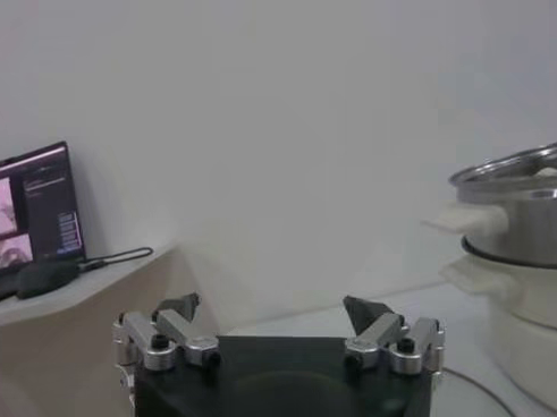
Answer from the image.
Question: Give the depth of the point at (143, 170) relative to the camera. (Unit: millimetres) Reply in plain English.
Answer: Measured from the camera, the point at (143, 170) is 775 mm away.

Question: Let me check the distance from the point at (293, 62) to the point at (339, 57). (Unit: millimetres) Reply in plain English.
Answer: The 3D distance between the point at (293, 62) and the point at (339, 57) comes to 86 mm.

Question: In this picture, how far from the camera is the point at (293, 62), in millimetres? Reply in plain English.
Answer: From the lens, the point at (293, 62) is about 708 mm away.

